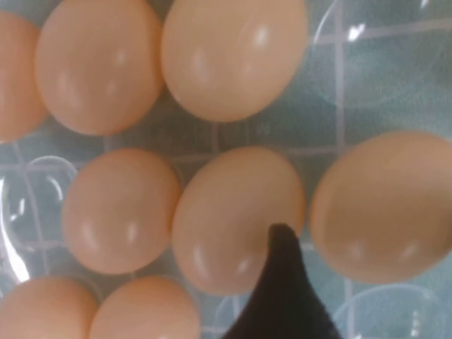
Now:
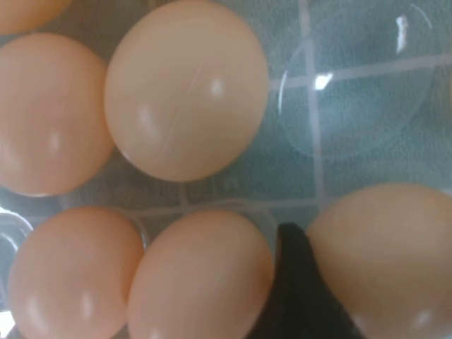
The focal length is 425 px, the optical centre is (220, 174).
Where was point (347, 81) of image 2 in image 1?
[371, 40]
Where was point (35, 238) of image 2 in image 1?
[87, 173]
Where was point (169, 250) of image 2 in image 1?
[210, 181]
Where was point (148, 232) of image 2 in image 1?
[184, 176]
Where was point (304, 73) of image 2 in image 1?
[333, 32]
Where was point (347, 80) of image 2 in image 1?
[370, 39]
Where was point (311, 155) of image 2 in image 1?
[334, 107]
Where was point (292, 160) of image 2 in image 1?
[317, 111]
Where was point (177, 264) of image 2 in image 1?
[217, 192]
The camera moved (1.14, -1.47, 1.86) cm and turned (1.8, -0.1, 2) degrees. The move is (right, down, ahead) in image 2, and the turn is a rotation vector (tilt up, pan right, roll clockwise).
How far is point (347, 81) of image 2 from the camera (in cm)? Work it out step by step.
Match in image 1: (371, 40)
Lens distortion: small
Without the rotation = (371, 40) rotated by (-1.8, 0.1, -2) degrees = (366, 49)
Parallax in y = 49 − 81 = -32 px
Pixels from centre = 49 − 174 = -125 px
Depth = (focal length × move down − pixels from centre × move ahead) ÷ parallax = (425 × (-1.47) − (-125) × 1.86) ÷ (-32) = (-624.75 − (-232.5)) ÷ (-32) = -392.25 ÷ (-32) = 12.3 cm
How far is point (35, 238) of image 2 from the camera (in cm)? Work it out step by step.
Match in image 1: (87, 173)
Lens distortion: small
Without the rotation = (87, 173) rotated by (-1.8, 0.1, -2) degrees = (88, 191)
Parallax in x = 88 − 35 = 53 px
Pixels from centre = 88 − 220 = -132 px
Depth = (focal length × move right − pixels from centre × move ahead) ÷ parallax = (425 × 1.14 − (-132) × 1.86) ÷ 53 = (484.5 − (-245.52)) ÷ 53 = 730.02 ÷ 53 = 13.8 cm
